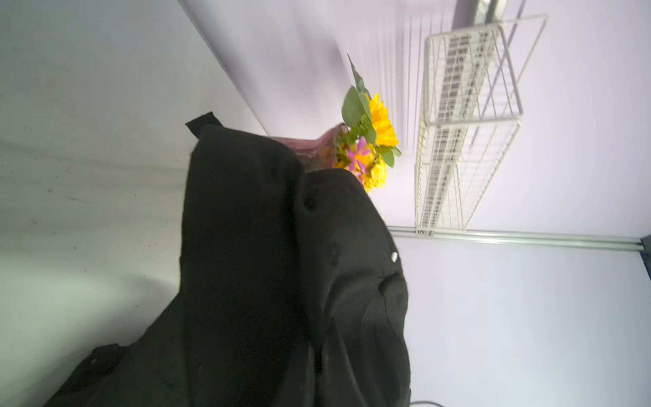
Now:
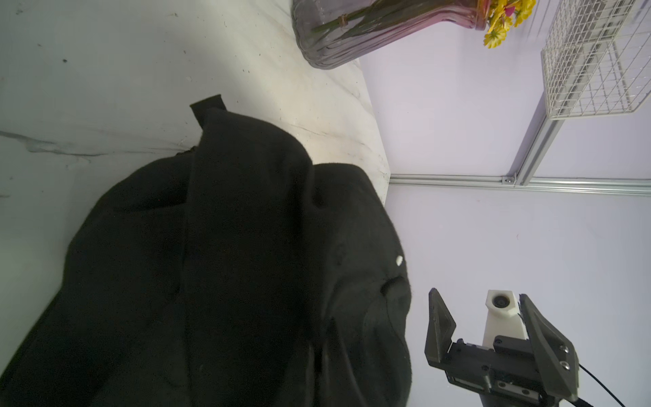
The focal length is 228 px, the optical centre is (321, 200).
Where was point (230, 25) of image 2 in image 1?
[131, 216]
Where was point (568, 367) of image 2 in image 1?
out of view
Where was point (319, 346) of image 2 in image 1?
on the gripper
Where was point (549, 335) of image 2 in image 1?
out of view
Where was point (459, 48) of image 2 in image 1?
hidden
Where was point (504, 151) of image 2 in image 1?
[412, 212]
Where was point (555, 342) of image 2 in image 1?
out of view
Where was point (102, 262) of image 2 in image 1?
out of view
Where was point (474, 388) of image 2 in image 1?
out of view
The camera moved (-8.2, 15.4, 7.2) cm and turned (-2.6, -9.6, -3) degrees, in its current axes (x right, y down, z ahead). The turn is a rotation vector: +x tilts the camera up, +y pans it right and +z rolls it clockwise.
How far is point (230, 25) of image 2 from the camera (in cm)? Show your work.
Match in image 1: (131, 216)
Lens distortion: small, but non-square pixels can throw off triangulation
Depth ≈ 22.1 cm
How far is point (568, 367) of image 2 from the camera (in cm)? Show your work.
Match in image 1: out of view, so can't triangulate
Depth ≈ 22.1 cm
